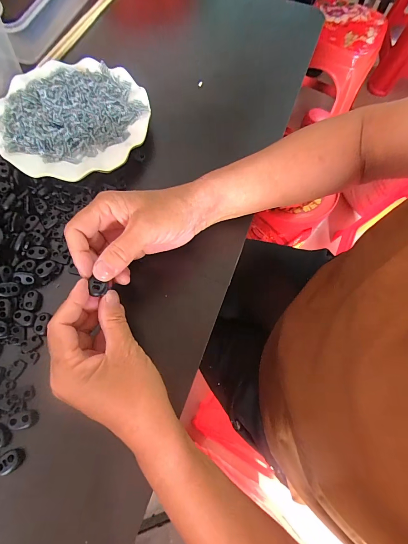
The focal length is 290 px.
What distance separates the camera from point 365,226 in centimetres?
103.1

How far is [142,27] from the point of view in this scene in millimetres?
514

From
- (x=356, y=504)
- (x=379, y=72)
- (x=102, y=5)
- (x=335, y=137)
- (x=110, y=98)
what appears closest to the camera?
(x=356, y=504)

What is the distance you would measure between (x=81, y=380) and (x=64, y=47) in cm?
51.7

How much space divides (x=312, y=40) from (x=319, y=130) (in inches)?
12.21

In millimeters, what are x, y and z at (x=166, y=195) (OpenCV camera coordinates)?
(-34, -66, 262)

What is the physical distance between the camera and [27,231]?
314 millimetres

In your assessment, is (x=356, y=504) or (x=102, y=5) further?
(x=102, y=5)

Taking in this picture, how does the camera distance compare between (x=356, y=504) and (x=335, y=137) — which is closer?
(x=356, y=504)

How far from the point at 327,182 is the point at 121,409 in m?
0.300

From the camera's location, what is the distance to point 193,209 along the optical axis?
26.6 cm

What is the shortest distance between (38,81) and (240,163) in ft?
0.971

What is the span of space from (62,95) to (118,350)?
0.330m

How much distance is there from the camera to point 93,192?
0.336m

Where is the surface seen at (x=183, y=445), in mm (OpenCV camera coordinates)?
(-15, 127, 207)

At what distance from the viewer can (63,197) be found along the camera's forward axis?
0.334 meters

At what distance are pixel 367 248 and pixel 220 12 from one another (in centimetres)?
46.8

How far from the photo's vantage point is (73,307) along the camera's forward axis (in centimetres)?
22.0

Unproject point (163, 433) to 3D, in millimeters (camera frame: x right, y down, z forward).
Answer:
(-29, 116, 203)

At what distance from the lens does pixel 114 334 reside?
225mm

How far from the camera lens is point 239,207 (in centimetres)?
30.3

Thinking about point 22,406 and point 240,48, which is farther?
point 240,48

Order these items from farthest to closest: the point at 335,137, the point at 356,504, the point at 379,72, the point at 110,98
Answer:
the point at 379,72 → the point at 110,98 → the point at 335,137 → the point at 356,504
